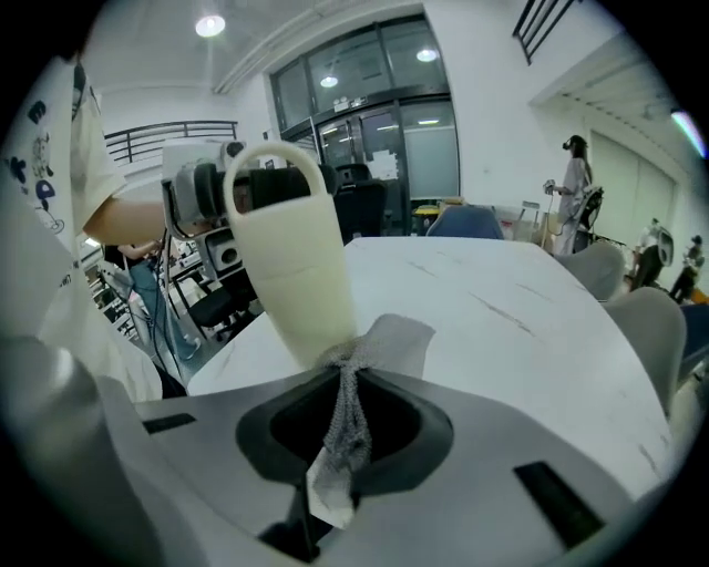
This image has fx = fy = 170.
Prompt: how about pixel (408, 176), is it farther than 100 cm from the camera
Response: Yes.

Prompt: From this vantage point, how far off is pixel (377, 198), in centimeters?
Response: 108.1 cm.

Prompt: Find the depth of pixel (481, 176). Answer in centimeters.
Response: 184.4 cm.

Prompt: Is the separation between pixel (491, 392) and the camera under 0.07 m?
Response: No.

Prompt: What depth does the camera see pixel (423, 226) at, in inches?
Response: 102.1 in.

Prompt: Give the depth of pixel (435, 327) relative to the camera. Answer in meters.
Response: 0.220 m.

